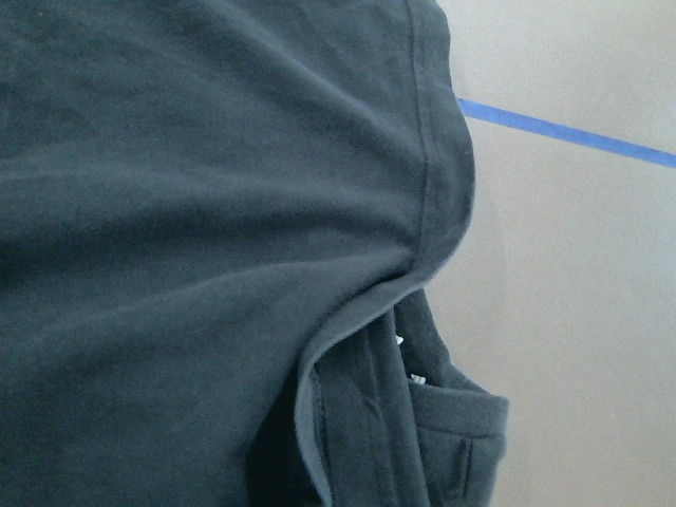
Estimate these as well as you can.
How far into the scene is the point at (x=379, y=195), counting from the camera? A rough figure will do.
~197 millimeters
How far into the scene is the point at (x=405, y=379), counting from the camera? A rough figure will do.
~163 millimeters
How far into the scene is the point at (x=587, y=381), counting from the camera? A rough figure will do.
~234 millimeters
